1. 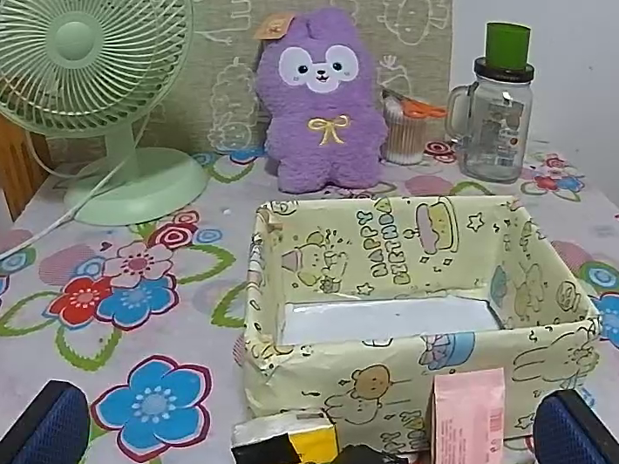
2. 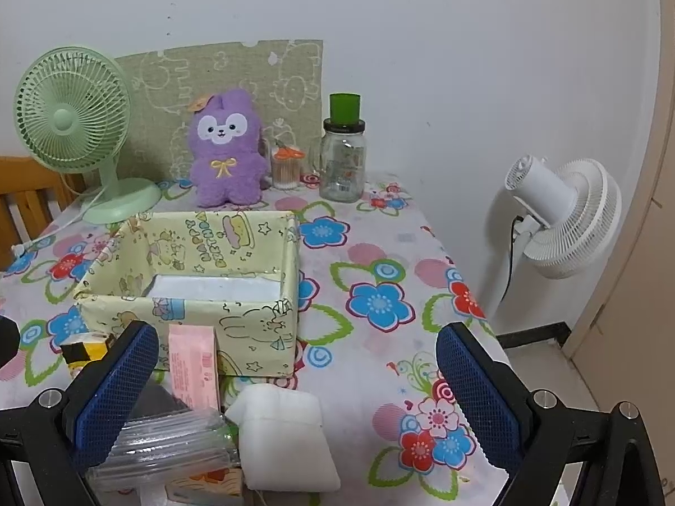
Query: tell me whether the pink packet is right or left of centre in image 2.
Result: left
